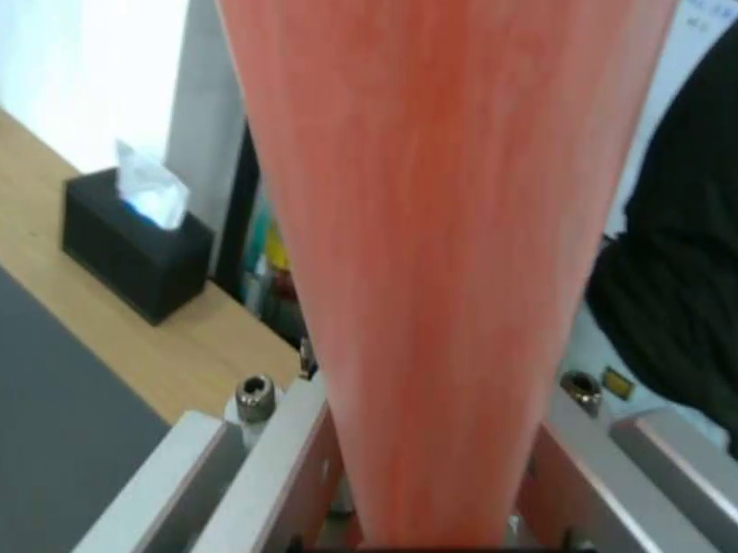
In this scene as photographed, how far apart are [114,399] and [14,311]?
0.176 meters

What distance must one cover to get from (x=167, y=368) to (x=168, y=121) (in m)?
0.337

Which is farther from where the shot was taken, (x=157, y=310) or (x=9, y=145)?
(x=9, y=145)

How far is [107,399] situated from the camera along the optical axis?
534mm

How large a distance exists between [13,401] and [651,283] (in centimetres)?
99.3

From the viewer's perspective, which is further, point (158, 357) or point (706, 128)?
point (706, 128)

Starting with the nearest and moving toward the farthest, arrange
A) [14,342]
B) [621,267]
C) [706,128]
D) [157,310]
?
[14,342]
[157,310]
[706,128]
[621,267]

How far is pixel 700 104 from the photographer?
75.6 centimetres

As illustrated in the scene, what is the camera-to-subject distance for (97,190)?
65.3 centimetres

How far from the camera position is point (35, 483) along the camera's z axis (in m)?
0.436

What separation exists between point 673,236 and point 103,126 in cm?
105.4

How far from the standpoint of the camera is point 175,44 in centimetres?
69.8

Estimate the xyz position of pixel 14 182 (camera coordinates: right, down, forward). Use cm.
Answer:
(-62.8, -12.4, 72.7)

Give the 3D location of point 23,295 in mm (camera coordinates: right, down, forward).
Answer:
(-487, 20, 582)

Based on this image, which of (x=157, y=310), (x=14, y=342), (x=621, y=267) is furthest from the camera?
(x=621, y=267)

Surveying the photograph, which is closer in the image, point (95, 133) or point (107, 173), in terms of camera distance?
point (107, 173)

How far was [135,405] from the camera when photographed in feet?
1.786

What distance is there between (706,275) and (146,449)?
2.896 feet

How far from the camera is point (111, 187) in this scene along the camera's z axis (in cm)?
67.4

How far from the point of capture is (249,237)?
38.03 inches

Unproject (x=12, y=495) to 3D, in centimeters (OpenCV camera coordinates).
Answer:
(-36.1, 16.7, 42.1)

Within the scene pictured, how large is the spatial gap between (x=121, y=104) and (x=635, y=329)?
1.001m

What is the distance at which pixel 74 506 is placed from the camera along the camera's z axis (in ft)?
1.435
